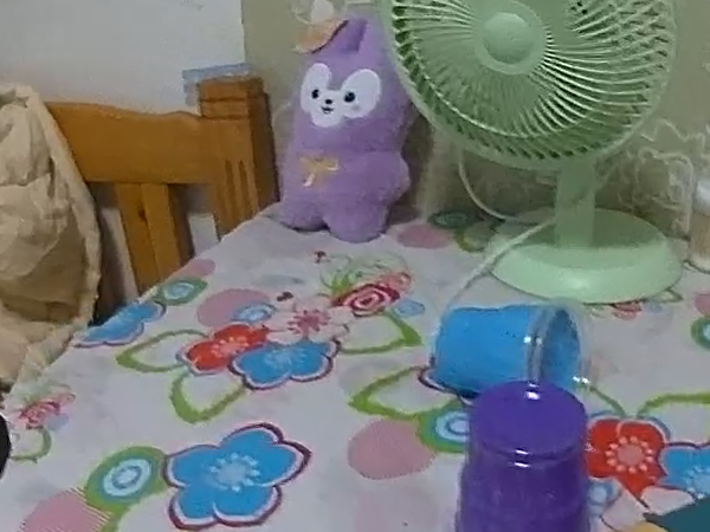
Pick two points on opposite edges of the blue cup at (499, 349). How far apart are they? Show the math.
Physical size ≈ 9.7 cm
Endpoints: (430, 353), (581, 346)
Size in the image = √((581 - 430)² + (353 - 346)²) = 151 px
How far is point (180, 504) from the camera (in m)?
0.387
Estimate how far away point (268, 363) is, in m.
0.511
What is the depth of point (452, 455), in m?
0.422
